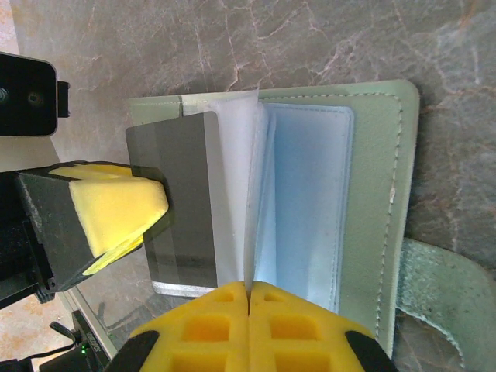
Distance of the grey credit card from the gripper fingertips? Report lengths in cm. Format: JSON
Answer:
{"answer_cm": 7.5}
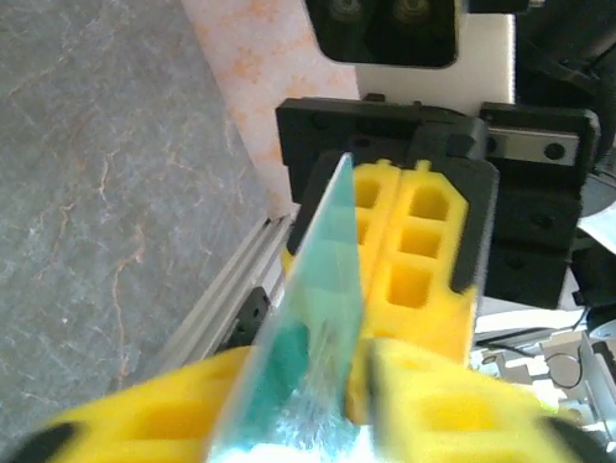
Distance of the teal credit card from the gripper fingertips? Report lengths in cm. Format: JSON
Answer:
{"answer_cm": 1.0}
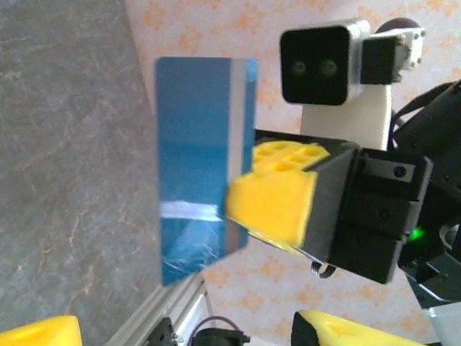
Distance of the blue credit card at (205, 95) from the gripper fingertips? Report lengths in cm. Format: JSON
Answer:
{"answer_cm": 8.2}
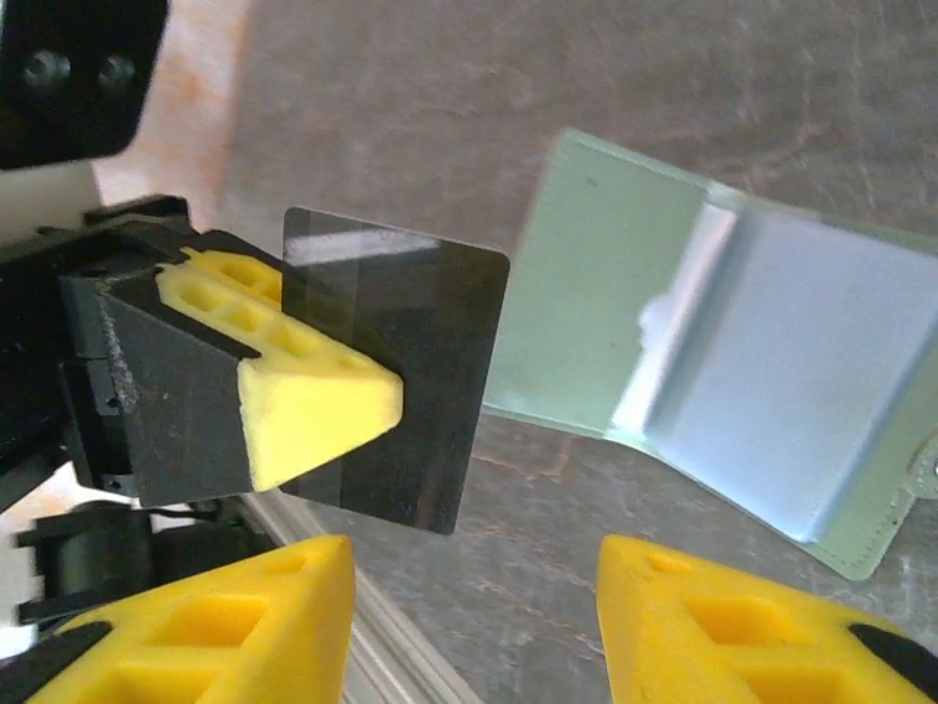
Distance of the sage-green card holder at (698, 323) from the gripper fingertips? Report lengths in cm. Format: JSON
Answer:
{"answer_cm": 14.9}
